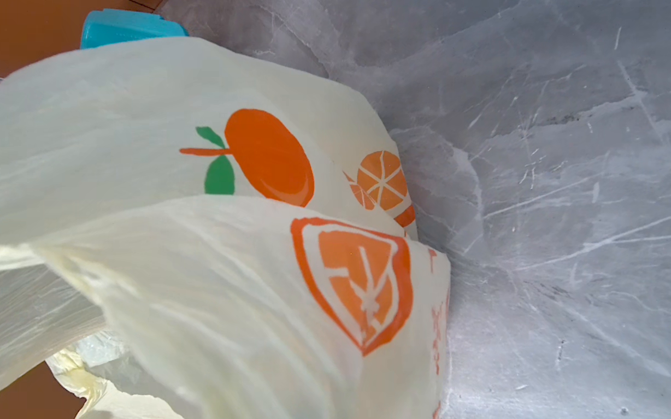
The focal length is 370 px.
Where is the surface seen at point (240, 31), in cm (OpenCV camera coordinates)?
(-11.4, -19.7, 43.9)

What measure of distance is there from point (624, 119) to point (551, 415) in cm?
17.9

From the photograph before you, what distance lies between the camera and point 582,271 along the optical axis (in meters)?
0.240

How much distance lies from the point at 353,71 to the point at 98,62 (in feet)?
0.845

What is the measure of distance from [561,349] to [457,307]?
0.069m

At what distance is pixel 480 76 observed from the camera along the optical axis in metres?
0.278

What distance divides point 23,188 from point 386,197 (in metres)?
0.200

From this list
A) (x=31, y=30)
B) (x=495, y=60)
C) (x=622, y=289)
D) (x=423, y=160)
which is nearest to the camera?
(x=622, y=289)

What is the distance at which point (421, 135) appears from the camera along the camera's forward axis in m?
0.305

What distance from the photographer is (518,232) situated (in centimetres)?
26.1

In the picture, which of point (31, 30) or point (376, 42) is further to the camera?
point (31, 30)

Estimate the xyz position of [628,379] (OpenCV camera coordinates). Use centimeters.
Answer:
(17.2, 9.4, 22.5)

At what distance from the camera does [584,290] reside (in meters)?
0.239

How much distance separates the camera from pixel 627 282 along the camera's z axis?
0.745 feet

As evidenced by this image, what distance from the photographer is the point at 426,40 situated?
0.303 m

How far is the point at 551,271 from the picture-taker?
250 mm

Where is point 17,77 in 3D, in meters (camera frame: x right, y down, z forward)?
(-0.091, -0.035, 0.101)

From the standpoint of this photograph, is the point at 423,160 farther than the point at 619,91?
Yes

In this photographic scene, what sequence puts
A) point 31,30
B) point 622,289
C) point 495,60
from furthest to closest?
point 31,30, point 495,60, point 622,289

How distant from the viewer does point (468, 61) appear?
28.4 cm

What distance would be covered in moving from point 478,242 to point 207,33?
0.413 metres

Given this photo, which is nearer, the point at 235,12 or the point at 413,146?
the point at 413,146

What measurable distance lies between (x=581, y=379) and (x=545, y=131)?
0.150 m
